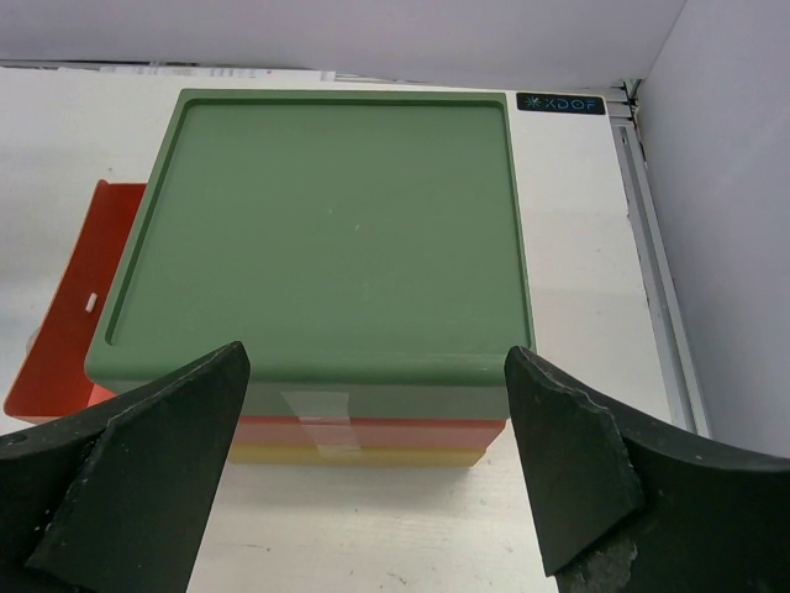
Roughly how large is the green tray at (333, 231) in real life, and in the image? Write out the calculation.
True size ≈ 19.4 cm
Edges: (125, 251), (521, 256)
Apparent size = √((521 − 125)² + (256 − 251)²) = 396 px
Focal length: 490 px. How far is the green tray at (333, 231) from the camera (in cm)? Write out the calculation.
Depth = focal length × true size ÷ apparent size = 490 × 19.4 ÷ 396 = 24.0 cm
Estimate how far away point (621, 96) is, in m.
0.644
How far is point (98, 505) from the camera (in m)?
0.076
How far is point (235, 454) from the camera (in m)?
0.361
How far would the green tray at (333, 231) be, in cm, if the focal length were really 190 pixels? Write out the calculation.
Depth = focal length × true size ÷ apparent size = 190 × 19.4 ÷ 396 = 9.3 cm
